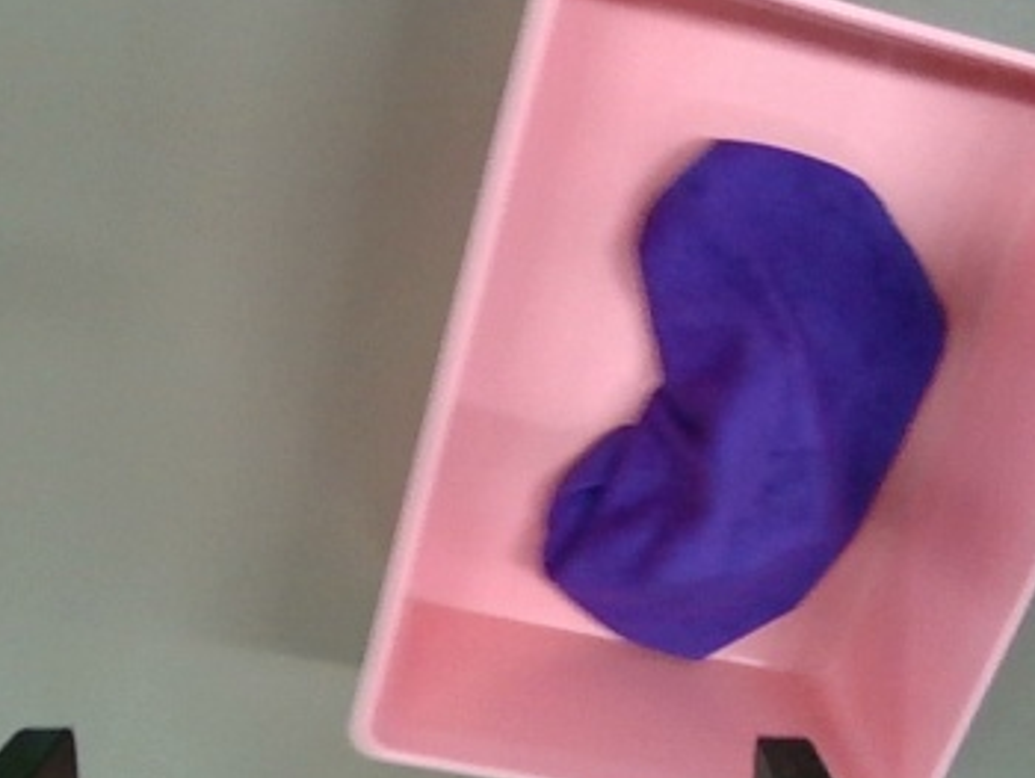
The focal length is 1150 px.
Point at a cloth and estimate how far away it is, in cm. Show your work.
Location: (705, 516)
Endpoints: (670, 653), (834, 165)
Apparent size = √((834 − 670)² + (653 − 165)²) = 515 px
Actual size ≈ 23.8 cm
Distance = focal length × actual size ÷ apparent size = 1150 × 23.8 ÷ 515 = 53.1 cm
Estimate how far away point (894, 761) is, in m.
0.497
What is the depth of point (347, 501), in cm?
52.6
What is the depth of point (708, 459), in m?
0.487
